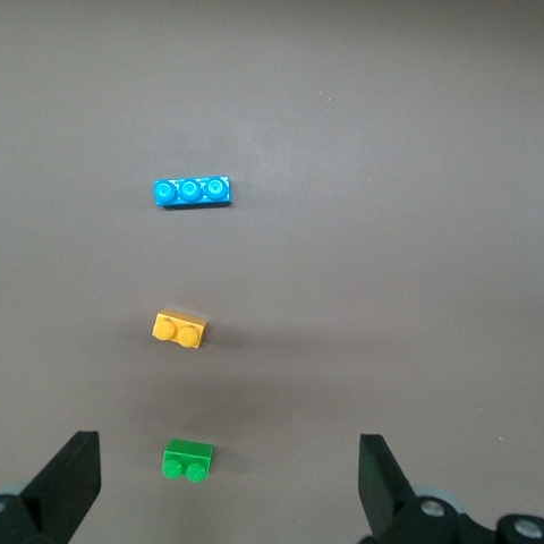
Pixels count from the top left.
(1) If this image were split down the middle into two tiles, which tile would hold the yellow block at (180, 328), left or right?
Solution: left
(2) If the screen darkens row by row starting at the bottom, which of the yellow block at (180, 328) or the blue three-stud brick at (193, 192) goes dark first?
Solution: the yellow block
